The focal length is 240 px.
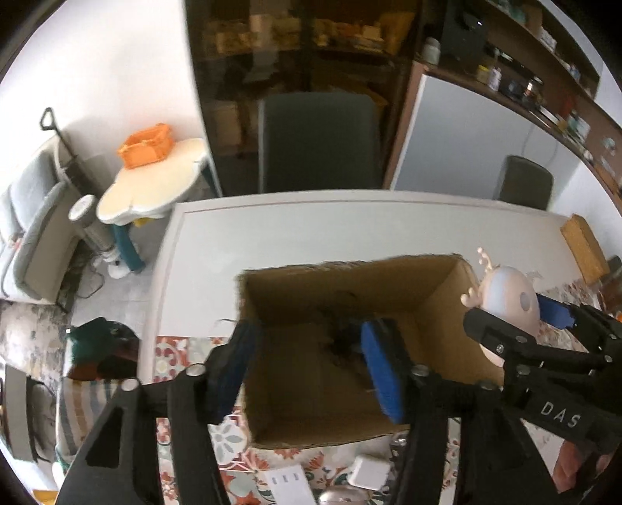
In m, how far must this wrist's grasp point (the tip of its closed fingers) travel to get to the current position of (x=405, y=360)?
0.063

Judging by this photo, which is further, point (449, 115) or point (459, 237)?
point (449, 115)

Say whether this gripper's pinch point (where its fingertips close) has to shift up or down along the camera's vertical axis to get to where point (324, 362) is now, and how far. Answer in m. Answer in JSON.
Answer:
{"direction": "down", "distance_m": 0.093}

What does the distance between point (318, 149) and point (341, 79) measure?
1.474 ft

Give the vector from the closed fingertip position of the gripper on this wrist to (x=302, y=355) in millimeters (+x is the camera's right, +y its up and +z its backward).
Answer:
(-8, -85, -167)

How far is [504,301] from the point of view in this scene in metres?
0.106

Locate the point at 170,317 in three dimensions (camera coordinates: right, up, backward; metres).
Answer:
(-0.218, -0.085, -0.327)

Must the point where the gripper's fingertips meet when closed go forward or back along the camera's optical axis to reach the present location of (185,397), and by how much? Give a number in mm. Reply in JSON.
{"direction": "back", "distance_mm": 74}

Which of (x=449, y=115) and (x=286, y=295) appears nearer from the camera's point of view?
(x=286, y=295)

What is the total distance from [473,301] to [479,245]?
1.354ft

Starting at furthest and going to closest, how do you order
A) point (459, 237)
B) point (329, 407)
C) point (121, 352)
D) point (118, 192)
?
point (118, 192)
point (459, 237)
point (121, 352)
point (329, 407)

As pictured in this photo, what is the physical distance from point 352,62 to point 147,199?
41.09 inches

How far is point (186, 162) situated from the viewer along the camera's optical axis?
0.967 metres

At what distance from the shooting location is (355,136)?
2.192 ft

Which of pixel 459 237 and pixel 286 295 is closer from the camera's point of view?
pixel 286 295

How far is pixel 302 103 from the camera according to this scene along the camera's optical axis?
58.8 centimetres

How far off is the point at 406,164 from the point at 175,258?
95.9cm

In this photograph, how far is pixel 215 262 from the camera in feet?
1.265

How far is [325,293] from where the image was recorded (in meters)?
0.240

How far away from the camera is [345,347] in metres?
0.295

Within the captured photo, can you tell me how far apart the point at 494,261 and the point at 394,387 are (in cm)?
50.3

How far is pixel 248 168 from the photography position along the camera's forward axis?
3.577 ft

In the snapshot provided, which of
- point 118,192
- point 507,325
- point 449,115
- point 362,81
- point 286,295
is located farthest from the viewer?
point 118,192

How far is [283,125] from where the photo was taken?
0.615 meters

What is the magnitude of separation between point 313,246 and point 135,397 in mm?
369

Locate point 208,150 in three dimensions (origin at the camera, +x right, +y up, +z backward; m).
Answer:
(-0.442, 0.499, -0.902)

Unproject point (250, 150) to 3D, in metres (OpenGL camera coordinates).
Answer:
(-0.284, 0.551, -1.046)
